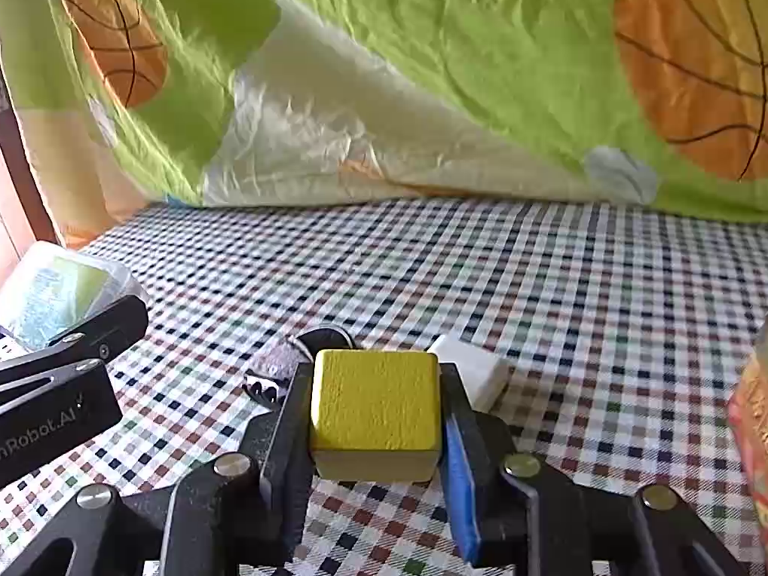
How wide is the yellow block, so I know how far to open the claw, in millimeters? A rough figure will do.
=> approx. 28 millimeters
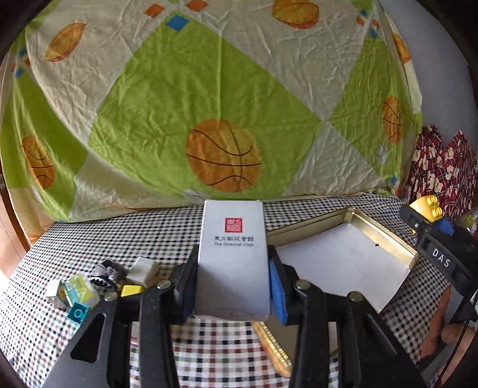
How wide is the white box at 233,271, so I know how far to open the claw, in millimeters? A rough figure will do.
=> approx. 40 millimeters
